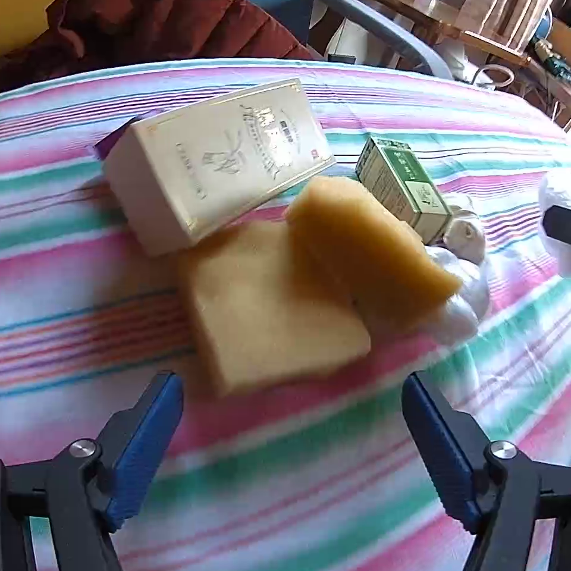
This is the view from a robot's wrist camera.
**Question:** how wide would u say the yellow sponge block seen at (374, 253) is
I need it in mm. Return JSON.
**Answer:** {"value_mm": 32}

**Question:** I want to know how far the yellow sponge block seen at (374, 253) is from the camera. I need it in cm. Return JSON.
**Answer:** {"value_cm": 12.9}

